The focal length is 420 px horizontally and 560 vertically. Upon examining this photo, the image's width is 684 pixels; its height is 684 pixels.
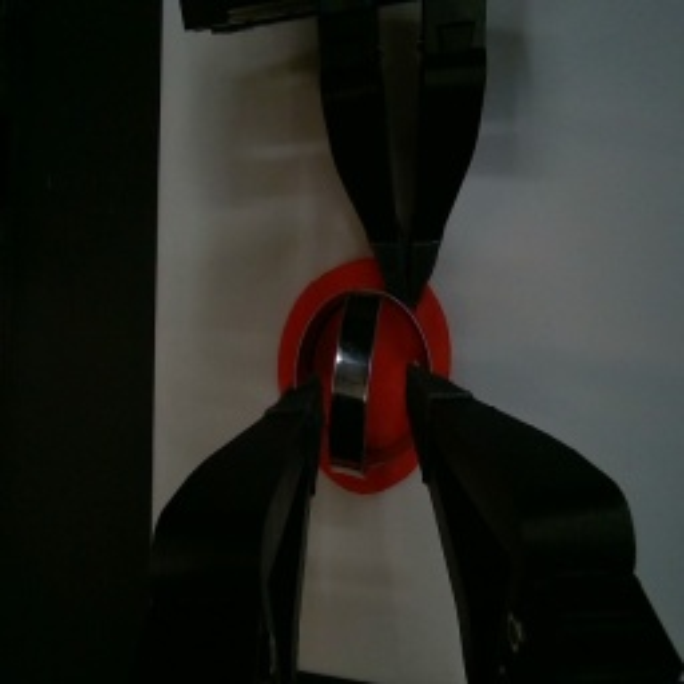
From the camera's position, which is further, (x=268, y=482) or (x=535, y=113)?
(x=535, y=113)

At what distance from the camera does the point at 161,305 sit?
20.9cm

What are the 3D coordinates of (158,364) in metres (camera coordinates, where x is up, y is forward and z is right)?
(-0.008, 0.210, -0.091)

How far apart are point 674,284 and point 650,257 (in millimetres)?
13

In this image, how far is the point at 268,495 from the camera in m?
0.078

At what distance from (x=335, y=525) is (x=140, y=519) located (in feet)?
0.339

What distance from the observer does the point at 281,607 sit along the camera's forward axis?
101 millimetres

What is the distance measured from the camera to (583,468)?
0.078 m

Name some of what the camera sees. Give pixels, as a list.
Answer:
- cutter [372,343]

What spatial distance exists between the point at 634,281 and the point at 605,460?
0.059m

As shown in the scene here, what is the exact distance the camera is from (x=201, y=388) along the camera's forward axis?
20.7 centimetres

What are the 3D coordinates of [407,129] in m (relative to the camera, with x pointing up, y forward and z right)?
(0.071, 0.186, 0.030)

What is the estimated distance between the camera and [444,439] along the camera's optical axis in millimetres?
106

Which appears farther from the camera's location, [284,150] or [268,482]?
[284,150]

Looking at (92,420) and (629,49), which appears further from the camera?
(92,420)

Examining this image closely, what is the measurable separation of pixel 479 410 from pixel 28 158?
0.244 m

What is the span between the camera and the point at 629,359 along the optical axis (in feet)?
0.582

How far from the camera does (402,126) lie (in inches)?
7.34
